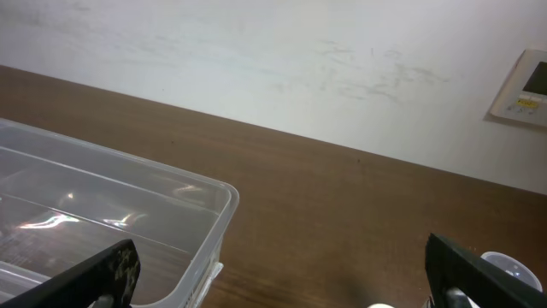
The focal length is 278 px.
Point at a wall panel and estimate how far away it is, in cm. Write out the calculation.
Location: (522, 88)
Endpoints: (517, 121), (532, 47)
Size in pixels = √((532 − 517)² + (121 − 47)²) = 76 px
Real size ≈ 13.2 cm
Distance from the camera = focal length × real size / size in pixels = 278 × 13.2 / 76 = 48.3 cm
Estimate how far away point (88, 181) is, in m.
0.286
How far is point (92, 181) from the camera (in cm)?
28.5
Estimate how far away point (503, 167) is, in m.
0.587
